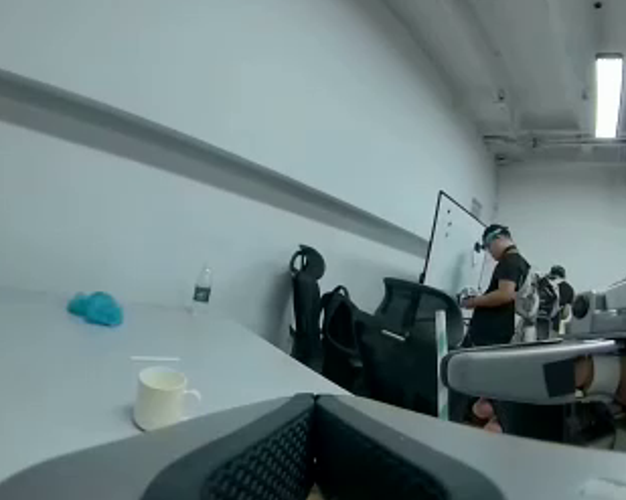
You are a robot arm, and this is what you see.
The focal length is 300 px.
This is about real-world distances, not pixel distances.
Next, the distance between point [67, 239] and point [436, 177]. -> 2.7 metres.
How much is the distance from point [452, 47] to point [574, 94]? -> 1.5 metres.
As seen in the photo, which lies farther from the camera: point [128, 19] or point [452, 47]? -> Point [452, 47].
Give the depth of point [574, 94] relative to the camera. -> 2.4 metres.
